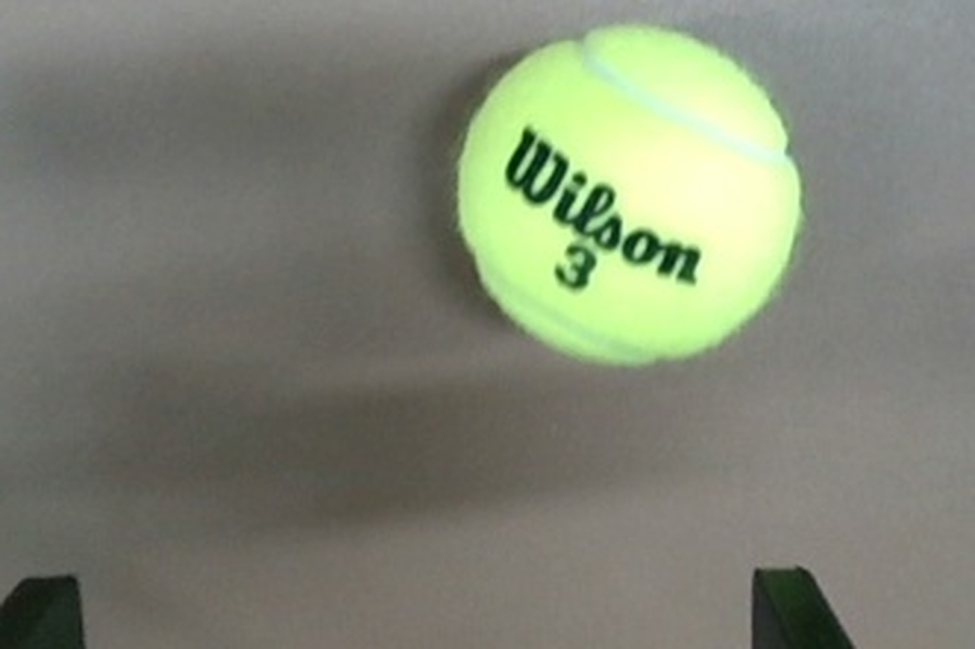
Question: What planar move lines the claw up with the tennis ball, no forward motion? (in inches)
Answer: 1.4 inches right; 2.2 inches up

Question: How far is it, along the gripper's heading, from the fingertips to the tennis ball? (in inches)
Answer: 1.9 inches

